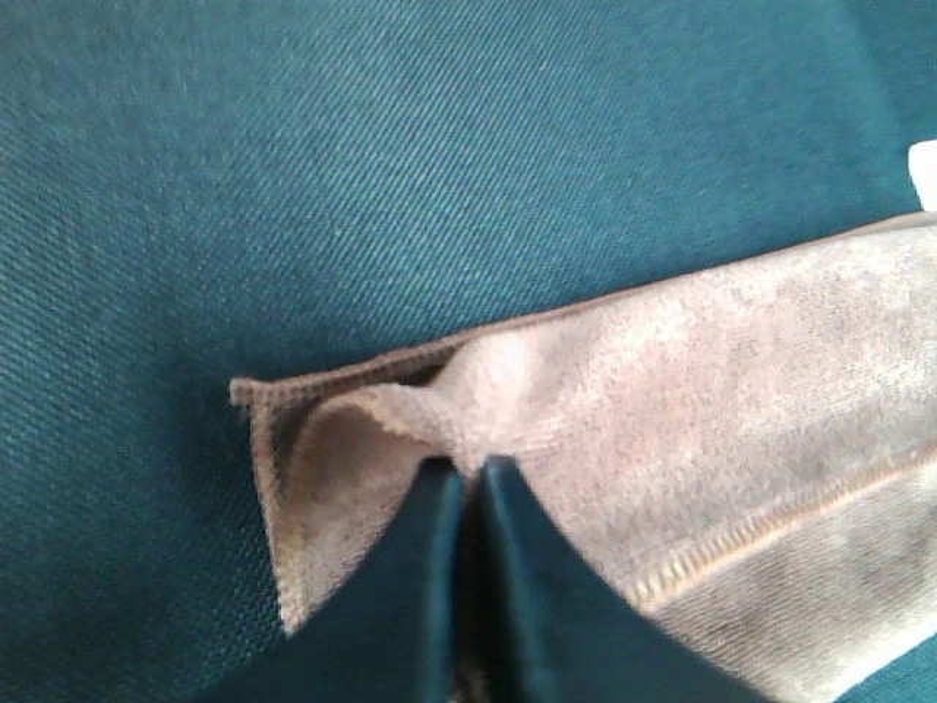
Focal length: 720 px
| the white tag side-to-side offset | 175mm right |
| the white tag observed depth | 273mm |
